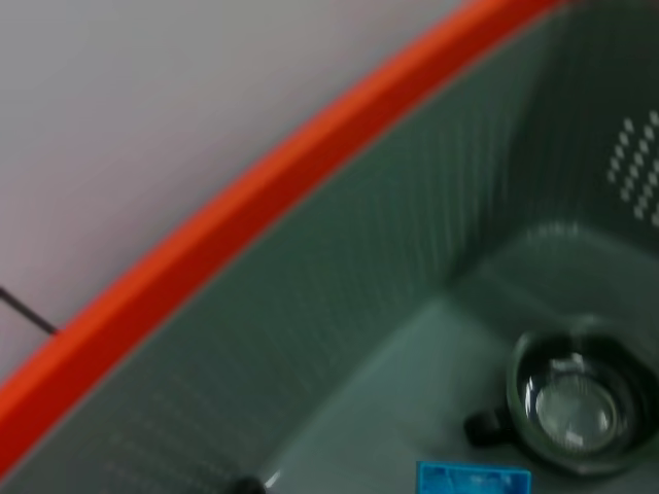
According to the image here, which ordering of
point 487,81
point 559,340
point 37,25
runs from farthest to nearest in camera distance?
point 559,340 > point 487,81 > point 37,25

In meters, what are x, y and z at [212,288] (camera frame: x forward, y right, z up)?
(0.227, -0.040, -0.014)

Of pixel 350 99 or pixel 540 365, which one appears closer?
pixel 350 99

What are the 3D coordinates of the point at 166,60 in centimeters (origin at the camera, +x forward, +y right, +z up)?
(20.4, -5.0, 6.2)

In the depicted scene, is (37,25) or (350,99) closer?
(37,25)

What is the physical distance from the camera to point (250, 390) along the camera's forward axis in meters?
0.29

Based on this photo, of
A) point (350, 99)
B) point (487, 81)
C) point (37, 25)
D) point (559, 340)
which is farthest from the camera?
point (559, 340)

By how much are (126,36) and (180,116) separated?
37mm

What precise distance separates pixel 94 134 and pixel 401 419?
22.8 centimetres

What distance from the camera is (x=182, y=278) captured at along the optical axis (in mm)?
213

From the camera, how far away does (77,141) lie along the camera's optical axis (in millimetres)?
201

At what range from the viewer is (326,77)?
25.7cm

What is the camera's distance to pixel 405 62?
0.766 ft

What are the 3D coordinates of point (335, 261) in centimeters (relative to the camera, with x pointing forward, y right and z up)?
(27.5, 0.5, -0.5)

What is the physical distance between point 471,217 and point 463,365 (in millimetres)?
85

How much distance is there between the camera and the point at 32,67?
0.18 m

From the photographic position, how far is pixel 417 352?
36.7 cm

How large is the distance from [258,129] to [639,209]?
8.67 inches

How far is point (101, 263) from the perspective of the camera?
0.776 ft

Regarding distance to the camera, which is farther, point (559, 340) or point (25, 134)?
point (559, 340)

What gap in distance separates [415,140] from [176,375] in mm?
134

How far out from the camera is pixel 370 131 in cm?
23.6

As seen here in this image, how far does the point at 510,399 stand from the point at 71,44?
249 millimetres
